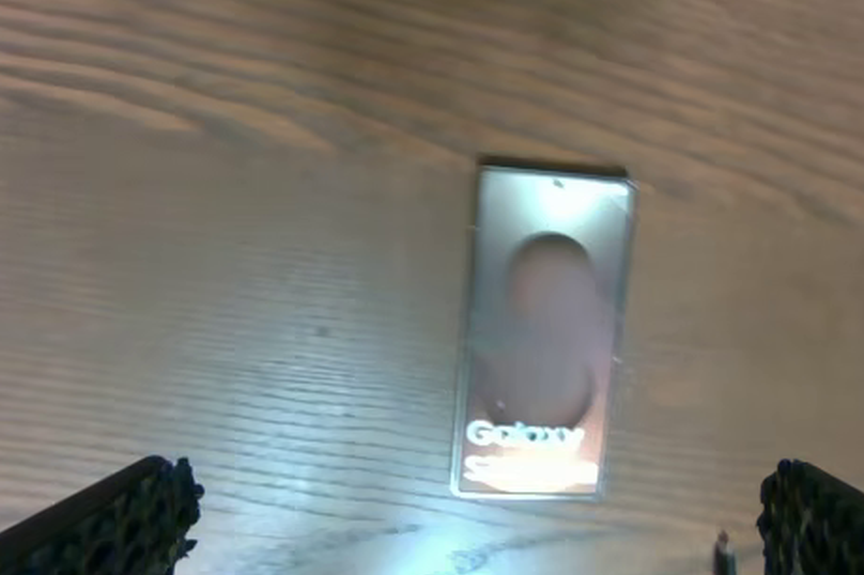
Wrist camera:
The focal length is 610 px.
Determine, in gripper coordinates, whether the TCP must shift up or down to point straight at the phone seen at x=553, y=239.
Down.
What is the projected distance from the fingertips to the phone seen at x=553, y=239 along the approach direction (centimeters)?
21.2 cm.
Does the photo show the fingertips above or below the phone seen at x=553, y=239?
Below.
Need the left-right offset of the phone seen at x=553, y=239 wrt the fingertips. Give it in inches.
Right by 1.4 in.
